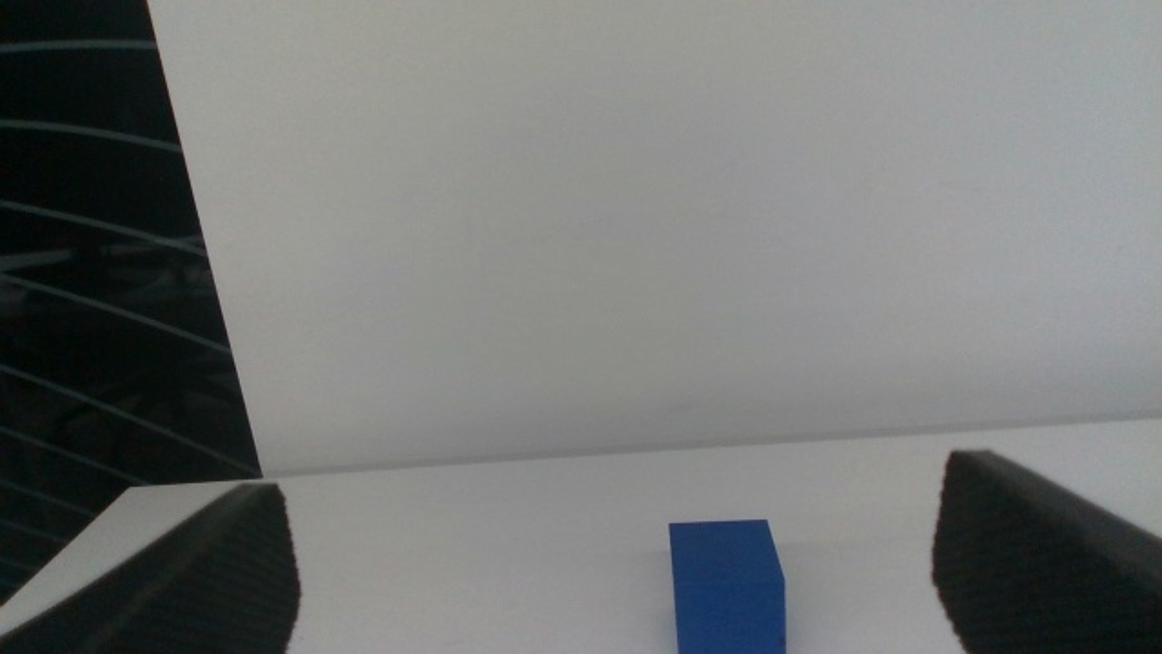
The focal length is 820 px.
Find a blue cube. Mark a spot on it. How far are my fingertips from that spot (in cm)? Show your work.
Where the fingertips would meet: at (607, 541), depth ≈ 11.9 cm
Blue cube: at (728, 582), depth ≈ 36.2 cm
Forward = object depth - fingertip depth = 36.2 - 11.9 = 24.3 cm
Right of the fingertips ≈ 6.1 cm
Down from the fingertips ≈ 8.1 cm
Total distance = sqrt(forward^2 + right^2 + down^2) = sqrt(24.3^2 + 6.1^2 + 8.1^2) = 26.3 cm
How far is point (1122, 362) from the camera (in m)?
0.611
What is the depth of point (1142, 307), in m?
0.597
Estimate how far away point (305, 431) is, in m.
0.633
